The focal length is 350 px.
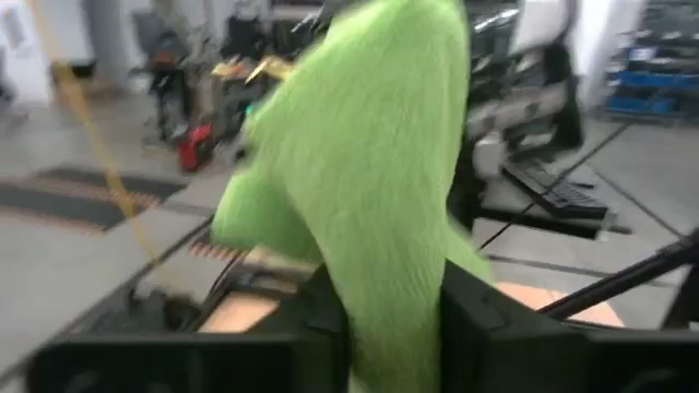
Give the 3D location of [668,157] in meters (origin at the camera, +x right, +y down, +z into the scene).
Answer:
(4.220, -0.560, 4.661)

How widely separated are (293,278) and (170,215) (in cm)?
261.0

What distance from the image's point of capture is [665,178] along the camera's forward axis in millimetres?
3981

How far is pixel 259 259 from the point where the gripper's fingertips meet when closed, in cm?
68.2

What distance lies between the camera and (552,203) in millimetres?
929

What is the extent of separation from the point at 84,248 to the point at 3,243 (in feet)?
1.780

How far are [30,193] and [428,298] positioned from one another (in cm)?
421.4

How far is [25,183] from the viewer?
3317mm

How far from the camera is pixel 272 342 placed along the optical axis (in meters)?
0.035

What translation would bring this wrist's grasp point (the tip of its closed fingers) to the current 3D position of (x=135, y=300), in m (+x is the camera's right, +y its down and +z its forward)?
(-0.625, 0.268, 0.887)

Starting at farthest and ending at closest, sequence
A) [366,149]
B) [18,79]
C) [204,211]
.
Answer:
[18,79], [204,211], [366,149]

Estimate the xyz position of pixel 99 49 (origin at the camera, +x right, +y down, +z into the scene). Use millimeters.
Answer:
(-3621, -2154, 5016)

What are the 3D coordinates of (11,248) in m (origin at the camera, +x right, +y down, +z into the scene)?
(-2.320, 0.331, 2.384)

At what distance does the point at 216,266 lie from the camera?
2.309m

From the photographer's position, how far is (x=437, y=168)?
0.075 meters

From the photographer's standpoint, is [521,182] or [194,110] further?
[194,110]

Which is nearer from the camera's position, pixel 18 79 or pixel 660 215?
pixel 660 215

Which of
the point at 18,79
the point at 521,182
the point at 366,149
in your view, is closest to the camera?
the point at 366,149

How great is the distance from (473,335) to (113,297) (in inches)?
96.22

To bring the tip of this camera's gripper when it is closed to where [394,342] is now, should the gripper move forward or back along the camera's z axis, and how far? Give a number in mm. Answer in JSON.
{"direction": "back", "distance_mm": 36}

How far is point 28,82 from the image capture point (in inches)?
183.30

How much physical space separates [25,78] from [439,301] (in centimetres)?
650.1

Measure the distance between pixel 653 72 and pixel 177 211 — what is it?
5.870 m

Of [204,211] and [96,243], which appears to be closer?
[96,243]

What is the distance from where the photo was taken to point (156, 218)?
9.314ft

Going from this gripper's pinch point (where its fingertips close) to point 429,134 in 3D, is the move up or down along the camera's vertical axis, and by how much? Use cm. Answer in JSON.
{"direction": "up", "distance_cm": 3.3}

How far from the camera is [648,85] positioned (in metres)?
4.617
